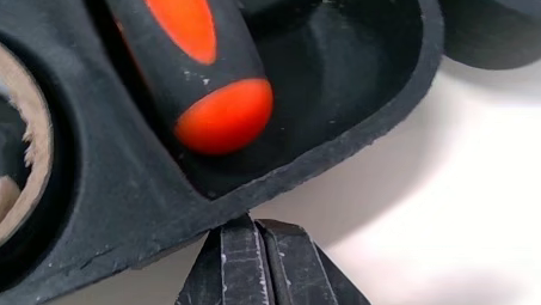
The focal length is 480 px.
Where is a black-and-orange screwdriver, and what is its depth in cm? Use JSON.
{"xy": [172, 4], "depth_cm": 10.7}
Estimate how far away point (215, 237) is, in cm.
8.6
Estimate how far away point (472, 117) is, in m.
0.140
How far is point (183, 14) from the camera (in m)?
0.107
